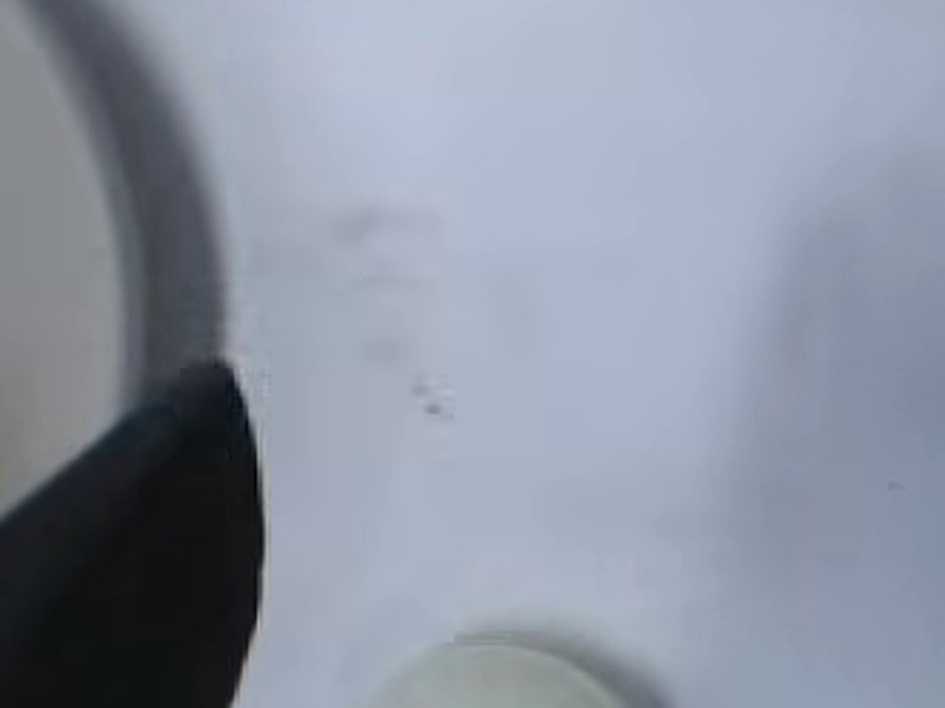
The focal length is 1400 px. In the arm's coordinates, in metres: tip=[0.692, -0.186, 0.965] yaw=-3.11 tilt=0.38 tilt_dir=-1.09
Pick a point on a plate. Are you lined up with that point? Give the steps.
Plate: pixel (24, 189)
Going straight down, the gripper lands at: (759, 222)
Gap right in the picture ~ -0.162 m
Gap up in the picture ~ 0.006 m
Picture right, in the arm's axes = (cos(yaw), sin(yaw)) = (cos(-3.11), sin(-3.11)) = (-1.000, -0.032)
Picture up, in the arm's axes = (-sin(yaw), cos(yaw)) = (0.032, -1.000)
Move = gap right * picture right + gap up * picture up = -0.162 * (-1.000, -0.032) + 0.006 * (0.032, -1.000) = (0.162, -0.001) m
Target = tip + move = (0.692, -0.186) + (0.162, -0.001) = (0.854, -0.187) m
Distance to move = sqrt(0.162**2 + (-0.001)**2) = 0.162 m
Lined up (within 0.02 m)? 0.162 >= 0.02, so no
